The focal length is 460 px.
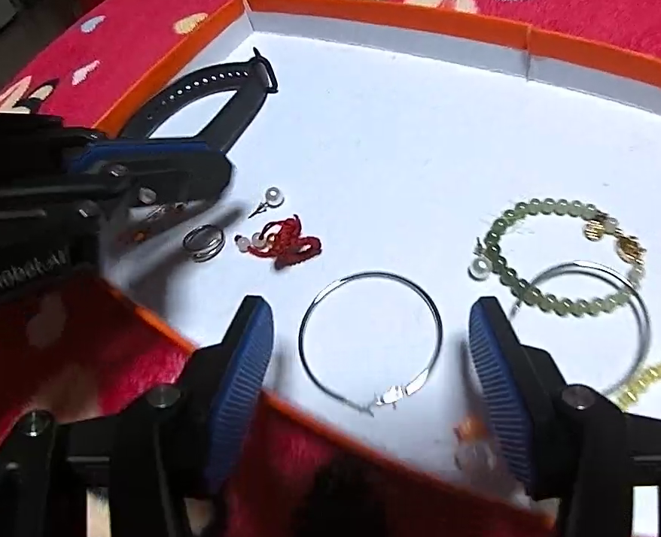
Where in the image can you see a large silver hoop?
[371,340]

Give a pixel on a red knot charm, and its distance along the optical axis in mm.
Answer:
(288,244), 171 mm

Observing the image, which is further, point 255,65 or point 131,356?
point 255,65

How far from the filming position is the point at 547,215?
0.534 feet

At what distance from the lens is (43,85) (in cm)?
34.4

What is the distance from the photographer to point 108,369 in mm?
175

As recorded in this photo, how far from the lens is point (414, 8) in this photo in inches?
8.14

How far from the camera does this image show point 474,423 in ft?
0.436

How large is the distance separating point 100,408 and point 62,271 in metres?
0.094

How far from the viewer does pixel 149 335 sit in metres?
0.179

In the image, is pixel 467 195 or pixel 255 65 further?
pixel 255 65

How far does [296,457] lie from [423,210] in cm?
10.4

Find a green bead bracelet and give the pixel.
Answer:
(555,257)

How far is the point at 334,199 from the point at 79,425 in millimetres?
137

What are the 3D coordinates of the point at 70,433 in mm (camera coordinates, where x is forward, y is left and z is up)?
(78, 52, -35)

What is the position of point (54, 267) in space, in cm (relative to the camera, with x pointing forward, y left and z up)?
(9.6, 6.6, -0.2)

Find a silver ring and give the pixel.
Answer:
(203, 242)

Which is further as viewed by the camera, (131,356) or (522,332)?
(131,356)

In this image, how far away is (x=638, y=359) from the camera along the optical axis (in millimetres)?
128

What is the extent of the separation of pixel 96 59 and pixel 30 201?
1.023 feet

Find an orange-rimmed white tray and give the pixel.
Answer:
(529, 43)

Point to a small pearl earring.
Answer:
(271, 198)

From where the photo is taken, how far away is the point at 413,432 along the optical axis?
0.454ft
